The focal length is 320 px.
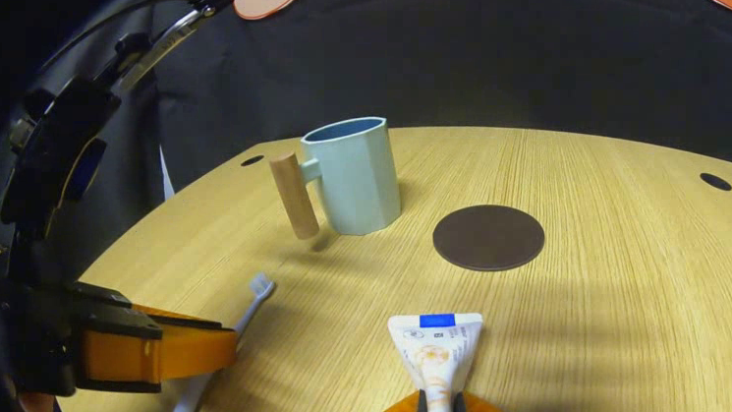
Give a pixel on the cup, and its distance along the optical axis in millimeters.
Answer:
[352,176], 255 millimeters

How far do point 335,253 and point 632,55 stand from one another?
505 mm

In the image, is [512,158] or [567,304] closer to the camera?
[567,304]

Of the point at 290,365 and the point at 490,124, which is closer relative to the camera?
the point at 290,365

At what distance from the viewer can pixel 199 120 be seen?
0.760 m

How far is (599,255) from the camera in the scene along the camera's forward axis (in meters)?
0.186

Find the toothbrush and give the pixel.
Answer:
[185, 411]

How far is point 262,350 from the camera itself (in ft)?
0.622

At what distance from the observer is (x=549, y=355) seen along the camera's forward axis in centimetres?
13.0

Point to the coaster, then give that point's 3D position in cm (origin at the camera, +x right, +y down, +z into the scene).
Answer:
(488,237), at (9.7, 2.7, 23.5)

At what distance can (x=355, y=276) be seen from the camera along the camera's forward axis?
0.234 m

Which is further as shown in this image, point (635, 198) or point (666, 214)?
point (635, 198)

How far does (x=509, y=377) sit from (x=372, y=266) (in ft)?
0.456

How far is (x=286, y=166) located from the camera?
0.226m

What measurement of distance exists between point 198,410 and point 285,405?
0.076 m

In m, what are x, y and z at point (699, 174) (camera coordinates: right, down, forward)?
(0.451, -0.088, 0.255)

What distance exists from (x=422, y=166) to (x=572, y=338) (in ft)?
0.990

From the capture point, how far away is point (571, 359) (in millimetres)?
123

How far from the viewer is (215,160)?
32.49 inches

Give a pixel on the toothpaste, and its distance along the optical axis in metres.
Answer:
[436,348], 0.135 metres

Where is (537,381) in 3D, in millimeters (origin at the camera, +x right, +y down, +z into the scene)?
(85, 100, 119)
